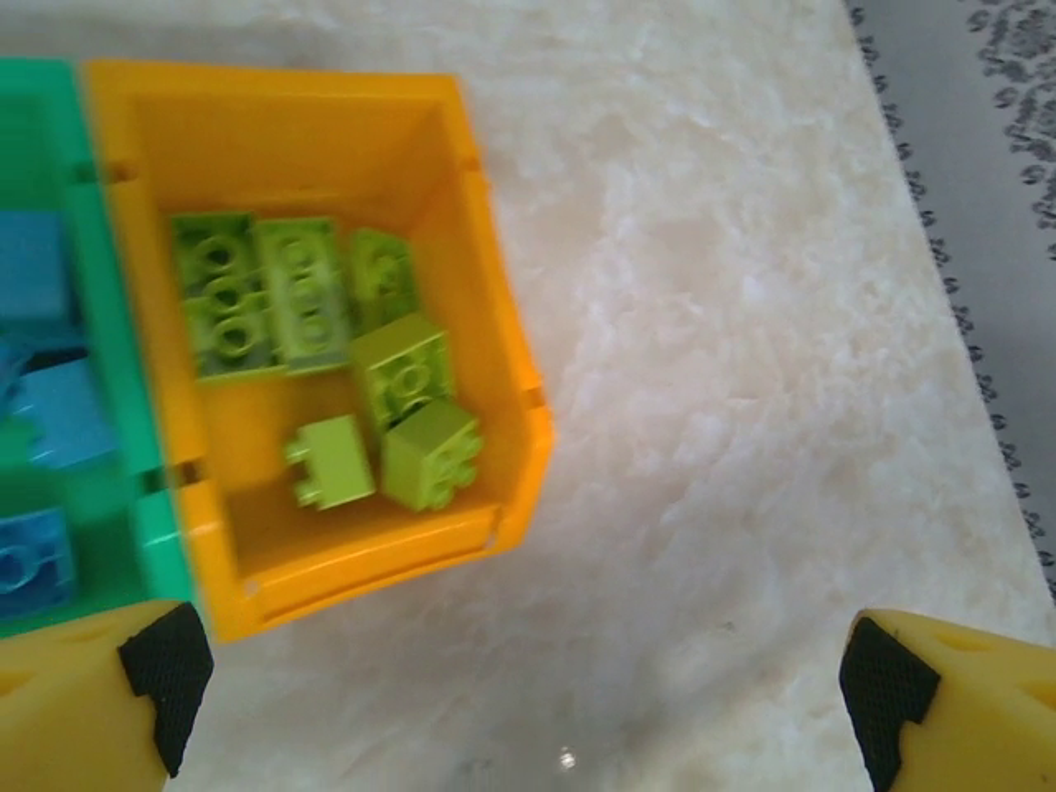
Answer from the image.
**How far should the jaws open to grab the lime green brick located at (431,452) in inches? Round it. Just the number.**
2

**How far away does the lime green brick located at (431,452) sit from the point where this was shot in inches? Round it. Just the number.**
9

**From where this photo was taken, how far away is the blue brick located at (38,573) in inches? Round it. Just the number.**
8

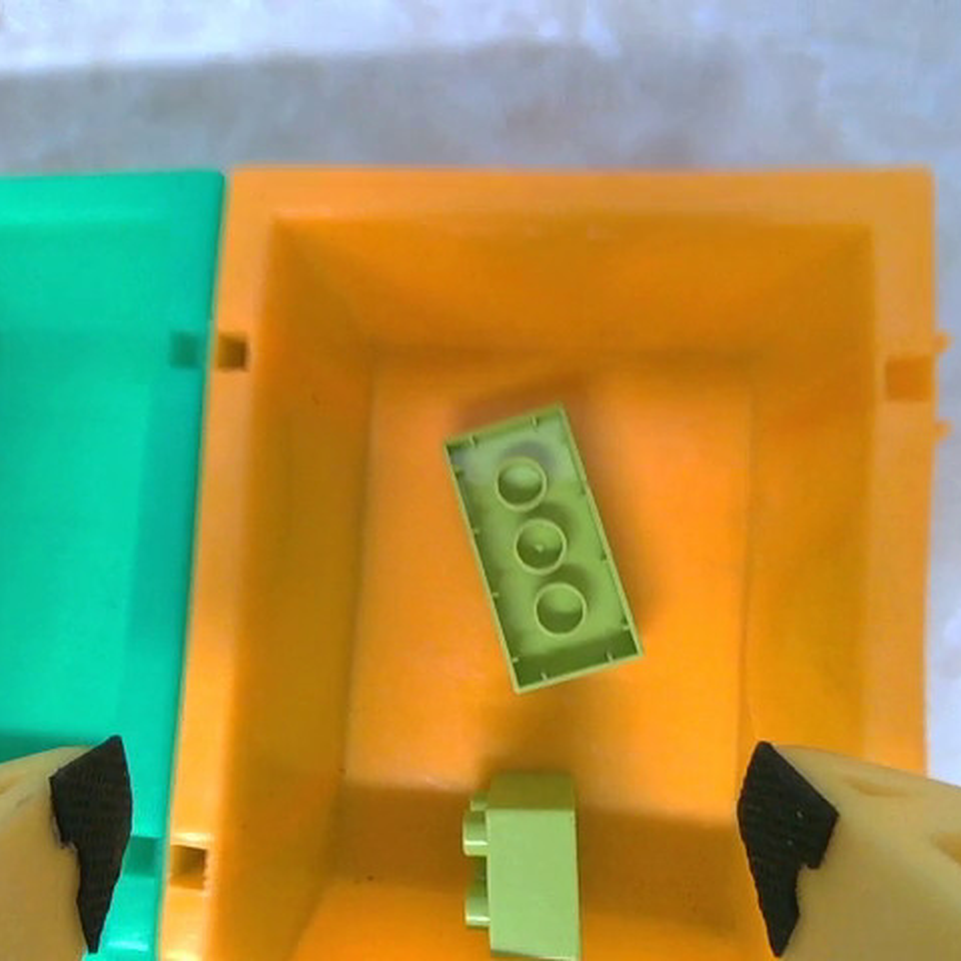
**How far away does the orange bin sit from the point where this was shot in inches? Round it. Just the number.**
7

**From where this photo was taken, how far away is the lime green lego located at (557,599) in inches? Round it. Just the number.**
8

